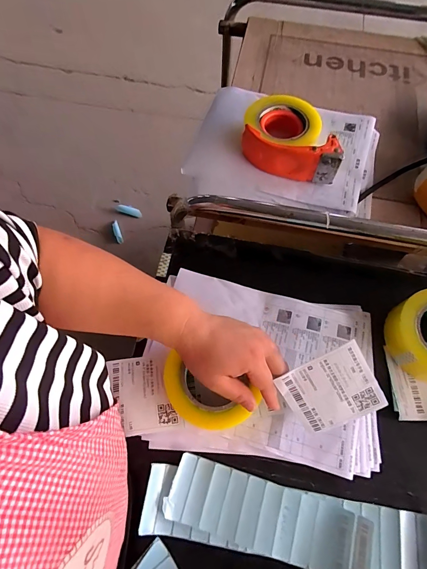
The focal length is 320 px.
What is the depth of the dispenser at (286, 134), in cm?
52.1
